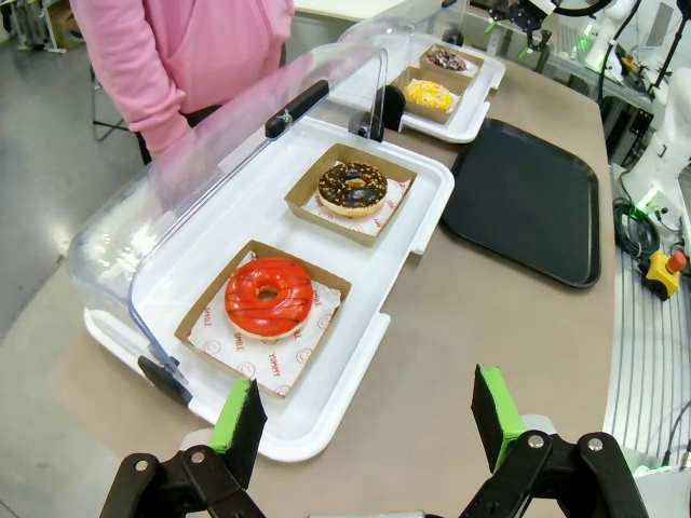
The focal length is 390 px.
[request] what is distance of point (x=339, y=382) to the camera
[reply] Approximately 14.3 in
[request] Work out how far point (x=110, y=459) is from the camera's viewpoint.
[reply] Approximately 12.5 in
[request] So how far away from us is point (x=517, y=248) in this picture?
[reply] Approximately 20.1 in
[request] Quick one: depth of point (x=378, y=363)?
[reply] Approximately 15.8 in
